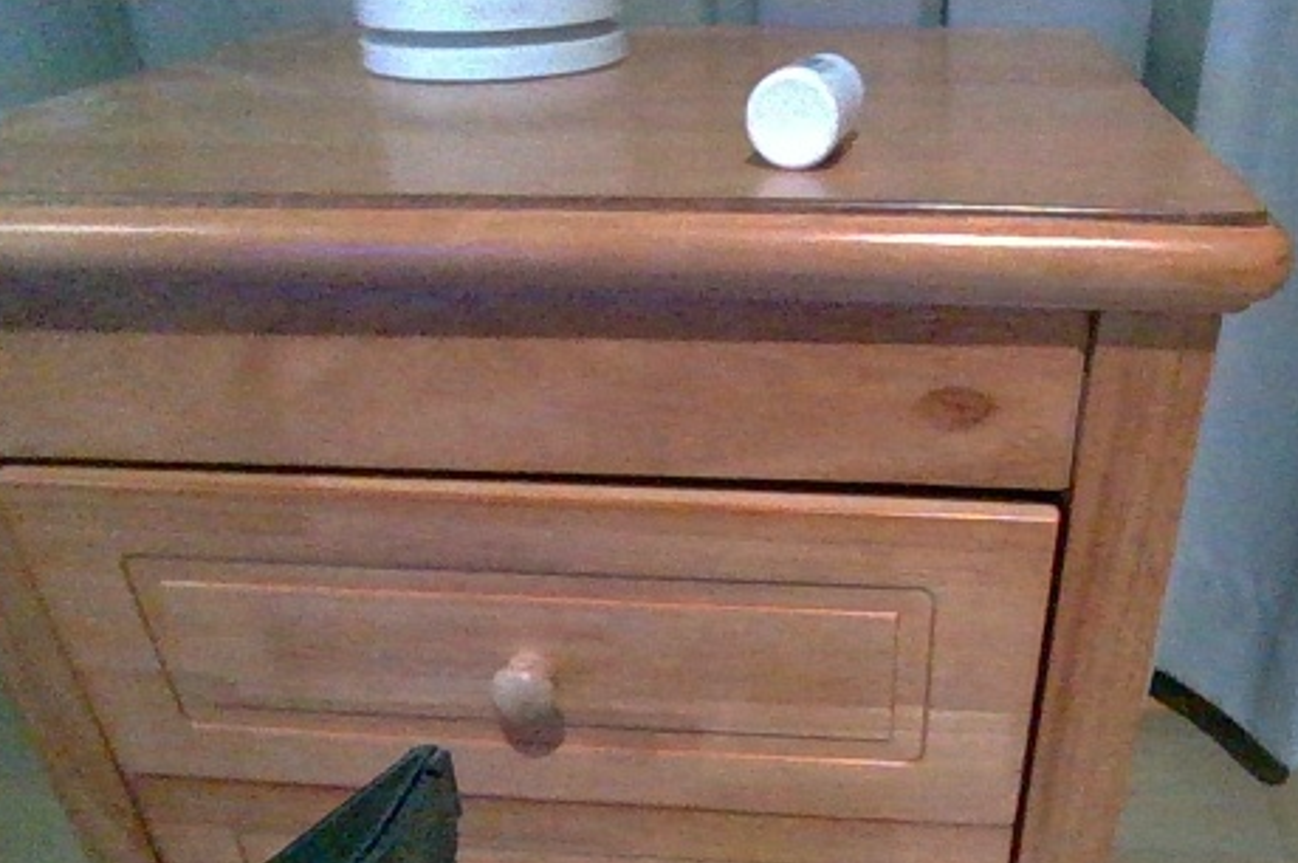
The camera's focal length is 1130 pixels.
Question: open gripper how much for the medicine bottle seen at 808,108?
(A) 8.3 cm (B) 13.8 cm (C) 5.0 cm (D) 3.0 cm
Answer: D

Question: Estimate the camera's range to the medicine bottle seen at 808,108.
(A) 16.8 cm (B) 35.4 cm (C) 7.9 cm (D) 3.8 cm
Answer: B

